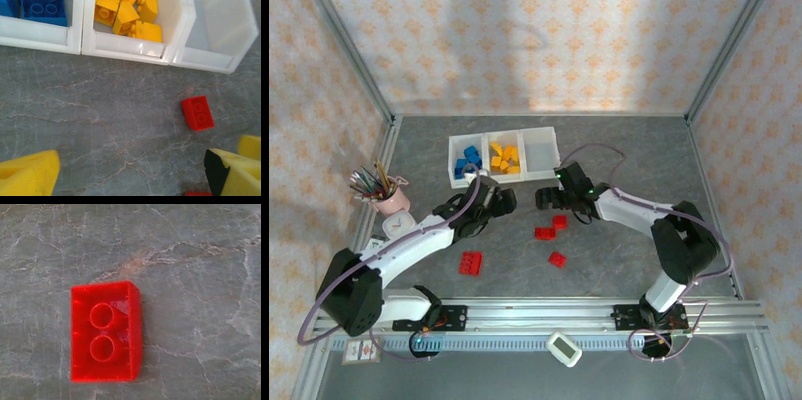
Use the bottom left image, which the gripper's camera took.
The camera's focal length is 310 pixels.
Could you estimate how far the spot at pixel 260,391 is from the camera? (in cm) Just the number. 14.6
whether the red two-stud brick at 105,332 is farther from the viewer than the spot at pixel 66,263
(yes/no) No.
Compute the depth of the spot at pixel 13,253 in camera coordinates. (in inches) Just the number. 8.0
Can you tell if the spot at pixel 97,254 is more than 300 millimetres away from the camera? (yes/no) No.
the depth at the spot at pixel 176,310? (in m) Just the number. 0.165
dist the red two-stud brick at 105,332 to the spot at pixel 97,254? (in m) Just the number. 0.053
